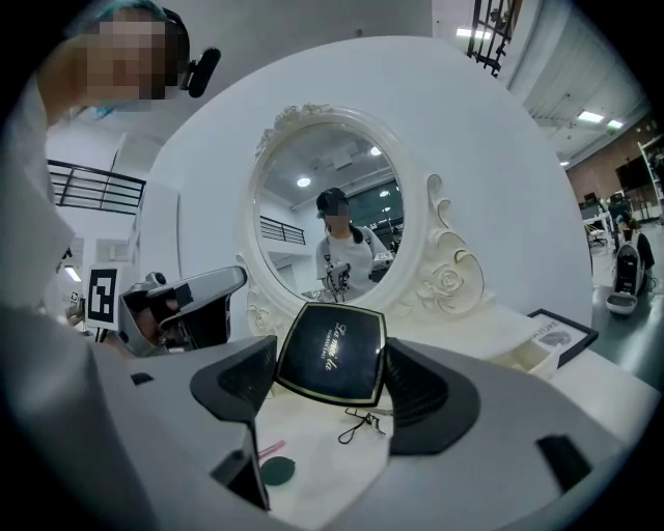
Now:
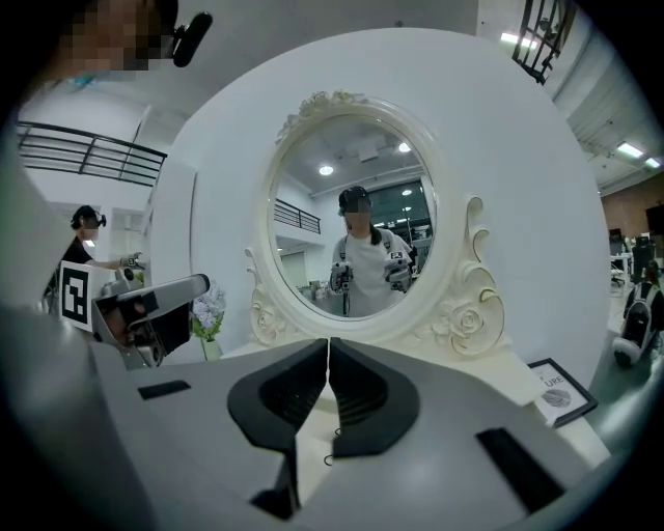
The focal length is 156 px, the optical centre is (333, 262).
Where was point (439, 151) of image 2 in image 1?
[397, 144]
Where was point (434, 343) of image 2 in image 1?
[423, 308]
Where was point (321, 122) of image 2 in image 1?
[294, 133]
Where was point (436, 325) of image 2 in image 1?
[420, 290]
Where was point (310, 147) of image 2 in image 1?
[286, 161]
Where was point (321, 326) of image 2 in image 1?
hidden
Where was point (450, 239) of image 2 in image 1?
[417, 213]
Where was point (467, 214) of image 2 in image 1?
[428, 189]
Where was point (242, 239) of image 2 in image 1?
[232, 247]
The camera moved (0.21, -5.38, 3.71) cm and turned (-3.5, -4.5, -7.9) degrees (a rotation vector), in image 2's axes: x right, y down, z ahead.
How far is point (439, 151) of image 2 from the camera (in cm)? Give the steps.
Match in image 1: (397, 144)
Lens distortion: too large to triangulate
Depth by eye ≈ 24.8 cm
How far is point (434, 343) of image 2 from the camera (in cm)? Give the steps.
Match in image 1: (423, 308)
Lens distortion: too large to triangulate
Depth by eye ≈ 26.9 cm
